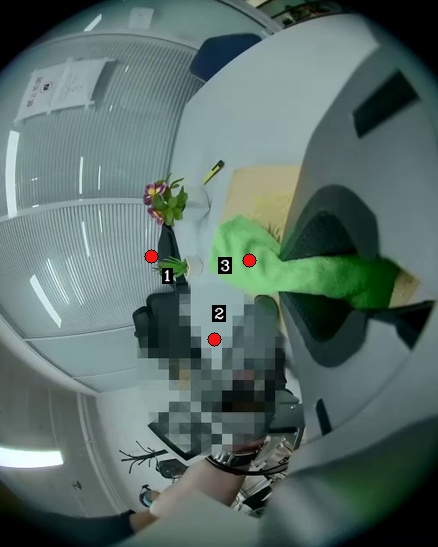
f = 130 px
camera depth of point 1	84 cm
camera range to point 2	36 cm
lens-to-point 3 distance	11 cm
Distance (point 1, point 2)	73 cm
